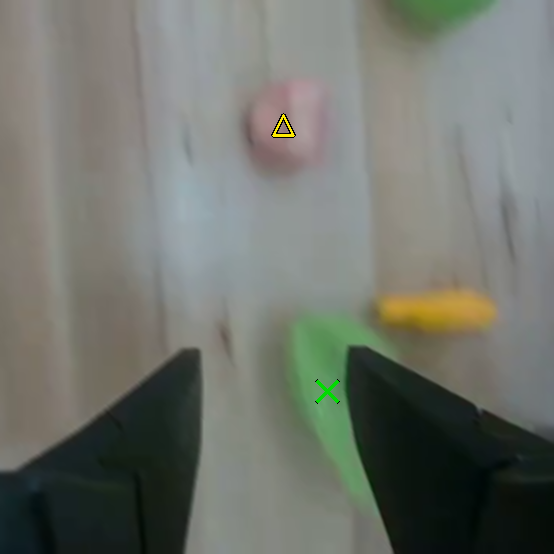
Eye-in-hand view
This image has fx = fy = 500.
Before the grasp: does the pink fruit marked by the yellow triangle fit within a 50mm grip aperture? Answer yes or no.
yes
